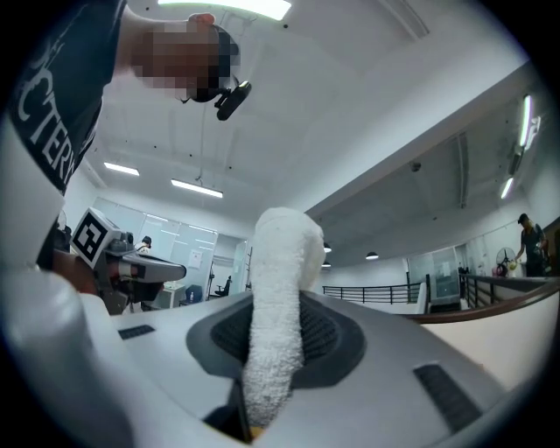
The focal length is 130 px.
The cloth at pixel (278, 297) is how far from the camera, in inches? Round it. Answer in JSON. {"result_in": 3}
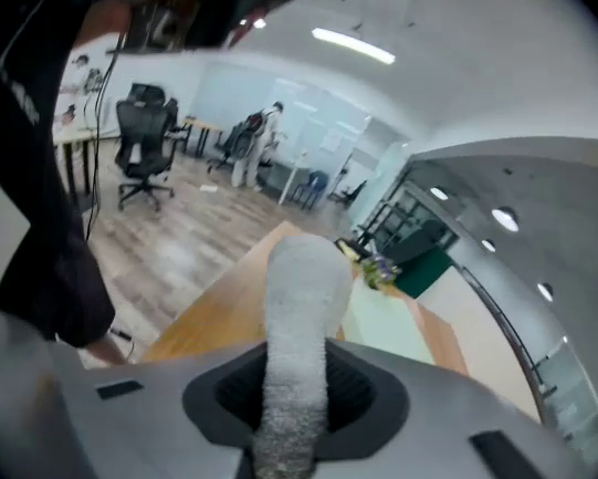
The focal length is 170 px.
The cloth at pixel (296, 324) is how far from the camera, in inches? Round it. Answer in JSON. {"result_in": 4}
